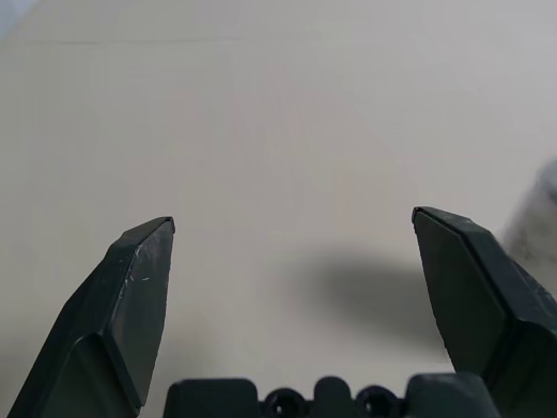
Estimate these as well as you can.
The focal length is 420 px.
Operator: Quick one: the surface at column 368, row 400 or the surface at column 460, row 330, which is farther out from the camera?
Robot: surface at column 460, row 330
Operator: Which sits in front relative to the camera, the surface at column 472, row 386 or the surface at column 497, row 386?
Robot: surface at column 472, row 386
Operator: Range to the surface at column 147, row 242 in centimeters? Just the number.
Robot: 10.4
